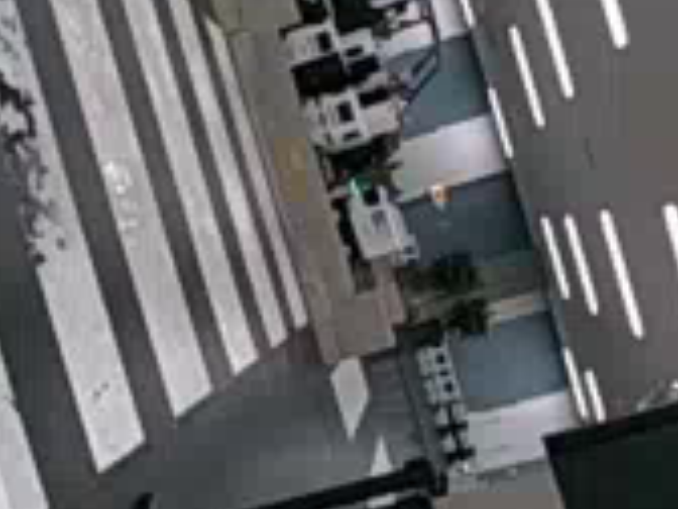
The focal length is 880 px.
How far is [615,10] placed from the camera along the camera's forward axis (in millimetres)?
6243

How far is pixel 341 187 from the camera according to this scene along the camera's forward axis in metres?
9.350

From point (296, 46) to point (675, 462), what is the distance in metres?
8.147

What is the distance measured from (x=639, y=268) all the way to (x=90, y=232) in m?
5.956

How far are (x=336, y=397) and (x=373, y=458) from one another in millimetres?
1221

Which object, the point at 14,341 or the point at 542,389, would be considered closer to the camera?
the point at 14,341

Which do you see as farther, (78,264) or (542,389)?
(542,389)

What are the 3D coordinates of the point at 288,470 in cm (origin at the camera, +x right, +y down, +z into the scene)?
(-27.3, 114.4, 458.4)

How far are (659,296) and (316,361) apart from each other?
299.3 cm

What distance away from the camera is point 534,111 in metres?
10.706

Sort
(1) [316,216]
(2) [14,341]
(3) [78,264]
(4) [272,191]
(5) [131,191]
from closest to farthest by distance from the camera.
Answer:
1. (2) [14,341]
2. (3) [78,264]
3. (5) [131,191]
4. (4) [272,191]
5. (1) [316,216]

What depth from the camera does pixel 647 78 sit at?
19.814ft

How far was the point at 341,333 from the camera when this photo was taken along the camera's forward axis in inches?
266.78

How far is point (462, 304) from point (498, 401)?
71.62 inches

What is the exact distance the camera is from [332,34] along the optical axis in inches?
365.81

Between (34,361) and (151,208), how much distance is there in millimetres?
1420

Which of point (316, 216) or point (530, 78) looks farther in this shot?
point (530, 78)

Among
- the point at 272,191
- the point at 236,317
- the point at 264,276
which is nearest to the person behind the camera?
the point at 236,317

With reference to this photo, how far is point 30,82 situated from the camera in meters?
2.749

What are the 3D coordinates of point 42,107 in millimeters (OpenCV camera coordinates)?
(-961, -476, 2788)

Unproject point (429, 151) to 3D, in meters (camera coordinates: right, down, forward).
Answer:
(1.442, -1.664, 14.544)

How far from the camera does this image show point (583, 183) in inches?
364.91

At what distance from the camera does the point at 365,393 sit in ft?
26.810
